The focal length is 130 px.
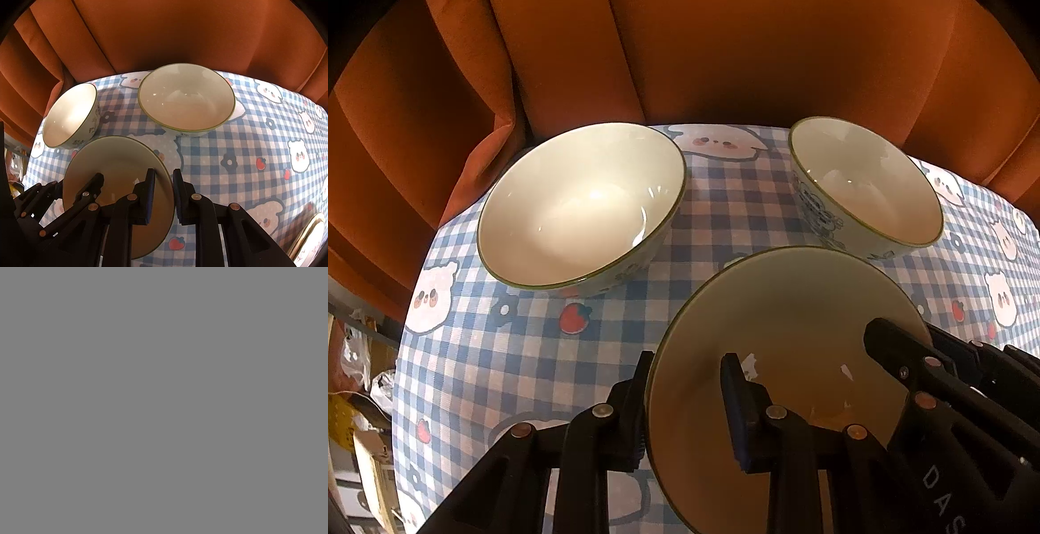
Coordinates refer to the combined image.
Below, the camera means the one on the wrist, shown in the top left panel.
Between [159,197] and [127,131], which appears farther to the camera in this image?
[127,131]

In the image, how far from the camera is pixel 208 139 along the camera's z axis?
0.631 feet

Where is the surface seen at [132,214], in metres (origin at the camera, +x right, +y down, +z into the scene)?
(-0.017, 0.043, 0.063)

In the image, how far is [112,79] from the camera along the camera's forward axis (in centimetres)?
27.7

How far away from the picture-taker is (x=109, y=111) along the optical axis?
0.234 metres

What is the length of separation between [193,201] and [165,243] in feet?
0.400

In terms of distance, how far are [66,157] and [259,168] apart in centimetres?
36.0

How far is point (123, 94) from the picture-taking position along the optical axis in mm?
251

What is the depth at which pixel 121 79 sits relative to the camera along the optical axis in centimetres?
27.4

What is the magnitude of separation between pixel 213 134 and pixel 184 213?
15.6 centimetres

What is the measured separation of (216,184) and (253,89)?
25.1cm

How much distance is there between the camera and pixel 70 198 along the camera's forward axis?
0.105 metres

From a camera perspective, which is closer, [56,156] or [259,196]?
[259,196]

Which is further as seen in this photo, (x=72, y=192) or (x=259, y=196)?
(x=259, y=196)

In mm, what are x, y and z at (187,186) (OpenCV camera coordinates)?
(18, 34, 91)

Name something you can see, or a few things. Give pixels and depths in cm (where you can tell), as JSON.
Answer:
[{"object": "round table", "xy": [246, 133], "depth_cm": 19.0}, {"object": "gold-rimmed dish", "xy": [307, 236]}]

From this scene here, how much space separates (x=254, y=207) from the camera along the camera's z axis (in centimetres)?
13.8

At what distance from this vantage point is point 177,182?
95 mm
